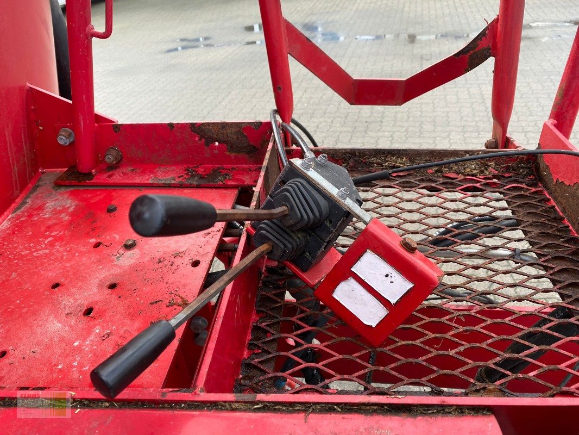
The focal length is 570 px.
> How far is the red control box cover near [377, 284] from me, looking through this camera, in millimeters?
736 millimeters
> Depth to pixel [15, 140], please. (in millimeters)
1092 millimeters
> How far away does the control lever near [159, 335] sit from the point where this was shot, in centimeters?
58.8 centimeters
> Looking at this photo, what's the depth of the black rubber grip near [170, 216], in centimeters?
54.2 centimeters
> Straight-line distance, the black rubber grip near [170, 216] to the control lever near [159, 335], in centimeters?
13.2 centimeters
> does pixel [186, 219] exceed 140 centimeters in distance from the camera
Nope
